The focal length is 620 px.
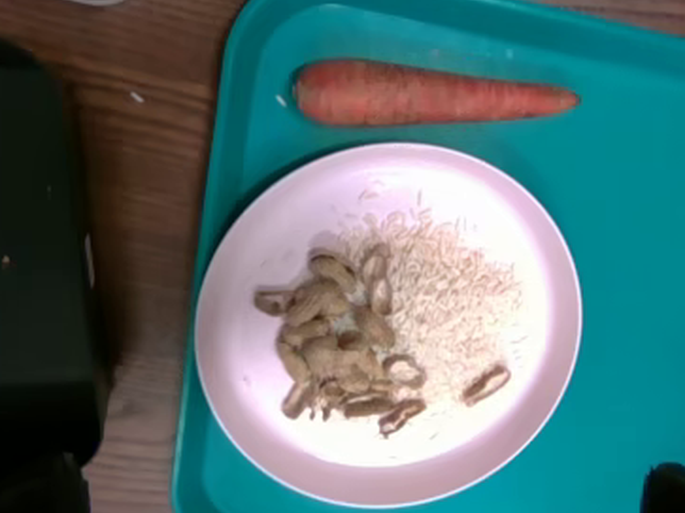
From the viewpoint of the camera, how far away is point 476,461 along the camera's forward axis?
0.318 meters

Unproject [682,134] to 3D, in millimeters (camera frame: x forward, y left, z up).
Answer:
(300, -170, 61)

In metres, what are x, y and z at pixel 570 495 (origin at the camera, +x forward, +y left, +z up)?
(0.349, -0.134, -0.139)

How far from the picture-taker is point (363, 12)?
27.3cm

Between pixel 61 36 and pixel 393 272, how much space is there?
0.178 metres

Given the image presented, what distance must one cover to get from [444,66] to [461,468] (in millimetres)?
204

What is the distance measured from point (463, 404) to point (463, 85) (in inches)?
6.32

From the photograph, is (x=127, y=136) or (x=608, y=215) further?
(x=608, y=215)

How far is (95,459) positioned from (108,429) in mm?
19

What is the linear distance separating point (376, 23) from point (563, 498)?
28.1 cm

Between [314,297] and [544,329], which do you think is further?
[544,329]

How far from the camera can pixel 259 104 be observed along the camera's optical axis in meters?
0.279

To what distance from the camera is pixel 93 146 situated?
0.922ft

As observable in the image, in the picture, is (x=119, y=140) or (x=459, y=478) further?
(x=459, y=478)

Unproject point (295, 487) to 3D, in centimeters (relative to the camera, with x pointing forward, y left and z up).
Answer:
(31.1, 2.4, -11.8)

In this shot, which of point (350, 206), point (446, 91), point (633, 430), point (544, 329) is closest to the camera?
point (446, 91)

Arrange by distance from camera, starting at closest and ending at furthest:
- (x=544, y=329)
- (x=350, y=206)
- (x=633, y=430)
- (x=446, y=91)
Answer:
(x=446, y=91)
(x=350, y=206)
(x=544, y=329)
(x=633, y=430)

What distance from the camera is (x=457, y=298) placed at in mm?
297

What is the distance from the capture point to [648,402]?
337mm

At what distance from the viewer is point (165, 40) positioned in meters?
0.272

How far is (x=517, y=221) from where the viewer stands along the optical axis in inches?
11.43

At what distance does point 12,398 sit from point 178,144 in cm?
15.1

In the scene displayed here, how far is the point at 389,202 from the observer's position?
0.943 feet
